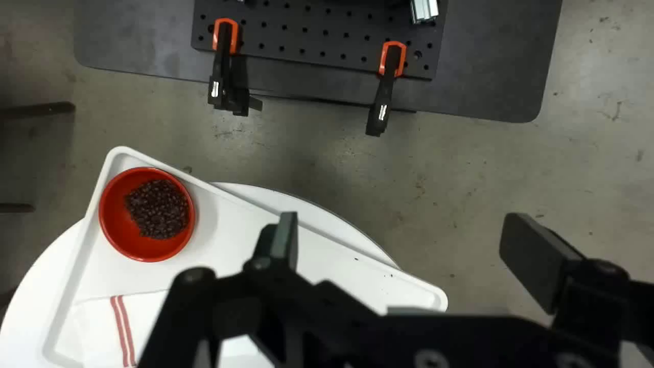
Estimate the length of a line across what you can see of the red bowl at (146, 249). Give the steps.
Physical span ≈ 16.3 cm
Opposite edges: (146, 167), (146, 261)
Span in the image = 261 - 167 = 94 px
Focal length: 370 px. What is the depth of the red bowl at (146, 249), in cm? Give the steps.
Distance from the camera = focal length · physical span / span in the image = 370 · 16.3 / 94 = 64.2 cm
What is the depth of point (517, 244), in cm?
14.6
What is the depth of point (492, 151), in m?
1.392
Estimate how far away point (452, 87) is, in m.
0.505
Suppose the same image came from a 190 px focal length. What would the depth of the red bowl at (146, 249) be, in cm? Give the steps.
Distance from the camera = focal length · physical span / span in the image = 190 · 16.3 / 94 = 32.9 cm
